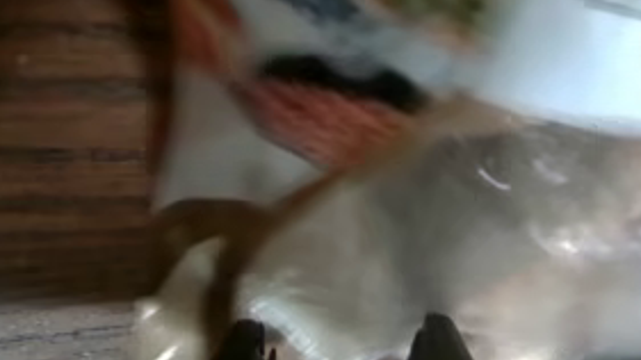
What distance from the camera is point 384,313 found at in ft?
0.357

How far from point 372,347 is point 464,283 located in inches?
0.63

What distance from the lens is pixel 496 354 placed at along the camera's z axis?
4.59 inches

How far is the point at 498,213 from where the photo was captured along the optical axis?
10.7cm

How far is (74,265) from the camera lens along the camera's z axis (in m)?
0.092

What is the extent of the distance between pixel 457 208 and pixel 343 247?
0.017 m

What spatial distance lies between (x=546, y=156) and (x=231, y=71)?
4.7 cm

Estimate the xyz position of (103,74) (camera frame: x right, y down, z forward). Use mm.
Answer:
(-24, -12, 81)

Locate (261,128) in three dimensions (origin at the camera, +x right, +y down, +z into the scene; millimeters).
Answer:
(-7, -7, 93)

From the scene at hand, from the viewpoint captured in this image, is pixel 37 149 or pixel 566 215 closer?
pixel 37 149

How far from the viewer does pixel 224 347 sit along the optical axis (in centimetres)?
8.2

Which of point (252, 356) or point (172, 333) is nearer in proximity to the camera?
point (252, 356)

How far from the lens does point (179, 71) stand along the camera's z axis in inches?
3.33

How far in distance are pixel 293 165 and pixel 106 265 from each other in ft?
0.088

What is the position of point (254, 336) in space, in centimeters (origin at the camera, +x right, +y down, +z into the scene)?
(-0.7, 1.7, 8.5)

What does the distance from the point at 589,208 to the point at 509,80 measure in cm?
2.5

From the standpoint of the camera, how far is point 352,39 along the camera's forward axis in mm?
89

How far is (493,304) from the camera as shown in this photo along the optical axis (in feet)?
0.371

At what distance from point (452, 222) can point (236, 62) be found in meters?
0.040

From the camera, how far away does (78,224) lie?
0.292 ft
